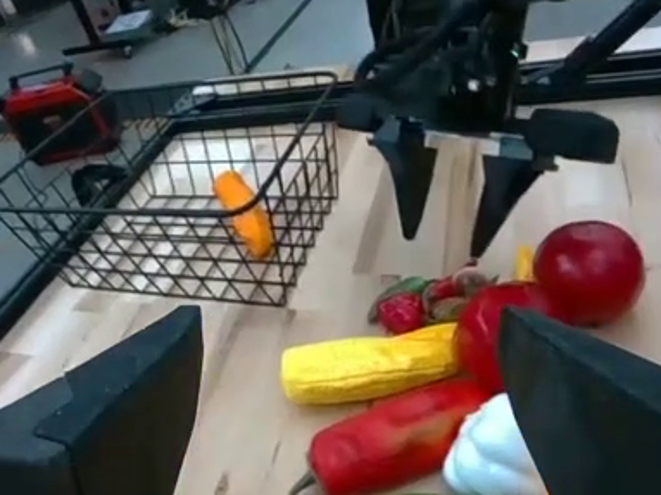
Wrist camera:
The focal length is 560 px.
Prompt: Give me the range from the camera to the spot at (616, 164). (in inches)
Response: 20.5 inches

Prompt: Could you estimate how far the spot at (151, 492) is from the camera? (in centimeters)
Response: 8.0 centimeters

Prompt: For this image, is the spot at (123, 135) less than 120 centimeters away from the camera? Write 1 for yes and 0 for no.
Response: 0

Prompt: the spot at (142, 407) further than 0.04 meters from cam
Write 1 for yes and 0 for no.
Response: 1

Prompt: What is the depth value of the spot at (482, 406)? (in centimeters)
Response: 32.2 centimeters

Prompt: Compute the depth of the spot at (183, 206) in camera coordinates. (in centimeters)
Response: 62.2 centimeters

